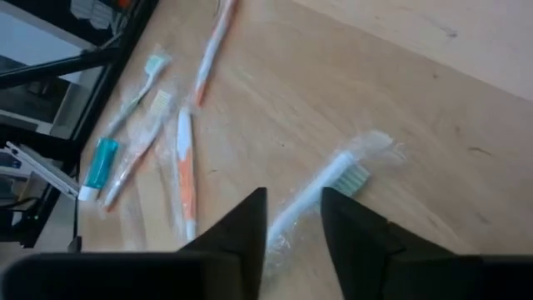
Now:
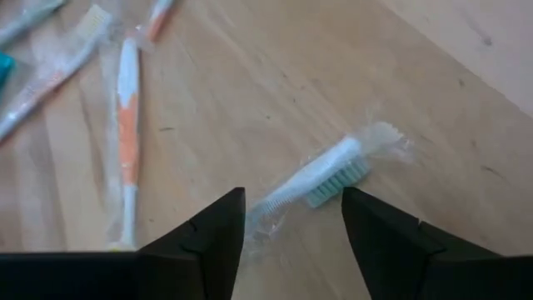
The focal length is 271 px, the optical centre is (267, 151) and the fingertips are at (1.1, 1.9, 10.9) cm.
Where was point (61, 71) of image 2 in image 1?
[143, 143]
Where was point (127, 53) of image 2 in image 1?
[182, 119]
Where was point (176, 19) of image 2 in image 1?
[213, 84]
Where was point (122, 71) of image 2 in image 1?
[179, 133]
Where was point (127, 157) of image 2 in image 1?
[187, 198]
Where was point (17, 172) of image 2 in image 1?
[120, 224]
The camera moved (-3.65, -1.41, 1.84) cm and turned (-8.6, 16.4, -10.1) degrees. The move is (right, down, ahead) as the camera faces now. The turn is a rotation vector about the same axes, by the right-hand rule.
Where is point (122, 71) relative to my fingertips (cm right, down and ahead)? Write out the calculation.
Match in image 1: (179, 133)
Lens distortion: small
Without the rotation = (179, 133) rotated by (8.6, -16.4, 10.1) degrees = (87, 59)
Parallax in x = 87 − 122 = -35 px
Pixels from centre = 87 − 267 = -180 px
Depth = (focal length × move right − pixels from centre × move ahead) / parallax = (271 × (-3.65) − (-180) × 1.84) / (-35) = (-989.15 − (-331.2)) / (-35) = -657.95 / (-35) = 18.8 cm
Right of the camera ≈ -10.2 cm
Down from the camera ≈ -5.7 cm
Offset = (right, down, depth) − fingertips = (-10.2, -5.7, 18.8) − (1.1, 1.9, 10.9) = (-11.3, -7.6, 7.9) cm
If I closed now, would that point be between the fingertips? no
